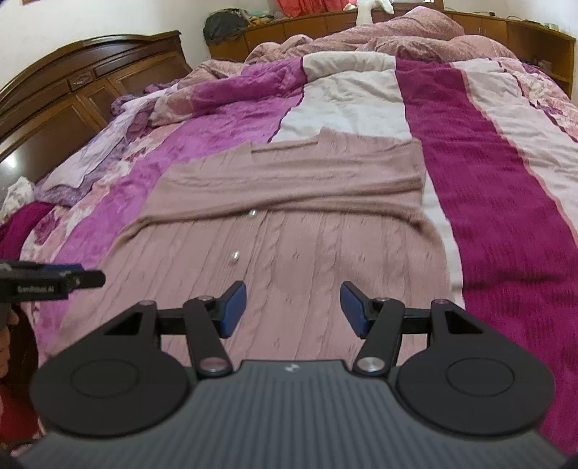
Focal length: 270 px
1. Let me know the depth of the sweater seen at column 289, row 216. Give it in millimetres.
326 mm
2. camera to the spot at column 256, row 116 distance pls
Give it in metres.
0.683 m
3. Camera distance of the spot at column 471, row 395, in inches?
1.5 in
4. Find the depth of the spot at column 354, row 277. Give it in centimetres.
24.6 cm
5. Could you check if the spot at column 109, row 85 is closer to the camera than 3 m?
yes
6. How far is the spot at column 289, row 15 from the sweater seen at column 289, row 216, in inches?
102.6 in
